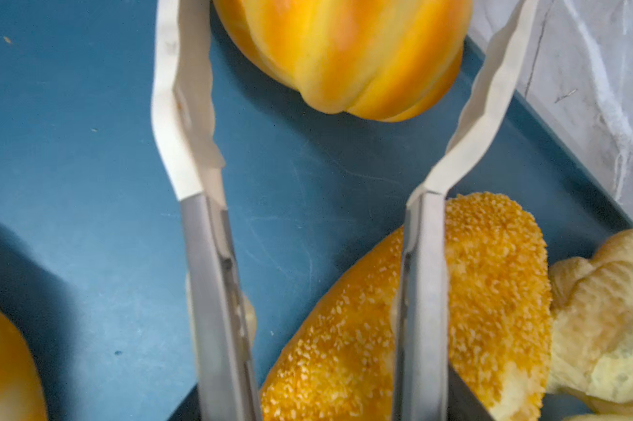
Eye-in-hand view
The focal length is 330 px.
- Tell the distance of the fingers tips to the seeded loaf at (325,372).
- 0.027 m.
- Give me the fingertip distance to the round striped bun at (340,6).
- 0.094 m.
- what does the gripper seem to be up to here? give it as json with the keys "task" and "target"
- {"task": "reaching down, maybe to pick up an item of bread", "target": "unclear"}
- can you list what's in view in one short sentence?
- there's a seeded loaf, a round ridged bun, a pale bread-like piece, part of another yellow-orange item, a blue surface, a bit of marbled surface and the two gripper fingers.
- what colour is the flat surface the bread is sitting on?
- it's a dark teal blue.
